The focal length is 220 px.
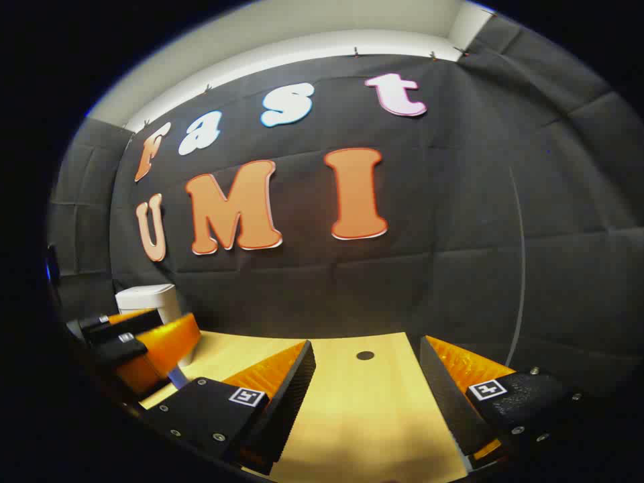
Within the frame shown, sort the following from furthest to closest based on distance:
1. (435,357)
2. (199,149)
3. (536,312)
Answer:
(199,149)
(536,312)
(435,357)

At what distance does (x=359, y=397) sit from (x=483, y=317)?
1.594 feet

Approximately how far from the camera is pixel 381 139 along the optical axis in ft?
1.819

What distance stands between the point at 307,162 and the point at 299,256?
12.82 inches

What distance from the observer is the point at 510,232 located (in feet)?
1.521

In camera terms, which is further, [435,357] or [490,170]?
[490,170]

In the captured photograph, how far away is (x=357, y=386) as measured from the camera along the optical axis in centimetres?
36.7

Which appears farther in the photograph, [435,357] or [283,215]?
[283,215]

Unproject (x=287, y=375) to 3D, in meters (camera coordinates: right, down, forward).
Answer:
(-0.023, 0.084, 0.099)

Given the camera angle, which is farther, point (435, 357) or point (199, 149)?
point (199, 149)

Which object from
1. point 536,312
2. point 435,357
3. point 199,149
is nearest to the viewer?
point 435,357

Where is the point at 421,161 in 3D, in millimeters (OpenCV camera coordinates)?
(277, -268, 533)

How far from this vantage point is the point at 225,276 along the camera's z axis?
72.4 centimetres

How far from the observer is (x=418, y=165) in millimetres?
536

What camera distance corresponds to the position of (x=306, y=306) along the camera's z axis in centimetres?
65.8

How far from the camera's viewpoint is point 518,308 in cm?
45.7

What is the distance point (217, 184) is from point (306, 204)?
368mm

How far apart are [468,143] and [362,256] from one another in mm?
524

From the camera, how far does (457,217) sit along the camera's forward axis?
0.517 m

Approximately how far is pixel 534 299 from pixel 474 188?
49.5 centimetres

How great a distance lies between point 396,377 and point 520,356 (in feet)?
2.064

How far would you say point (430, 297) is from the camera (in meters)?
0.556

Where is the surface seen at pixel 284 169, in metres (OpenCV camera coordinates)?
(-0.123, -0.254, 0.636)
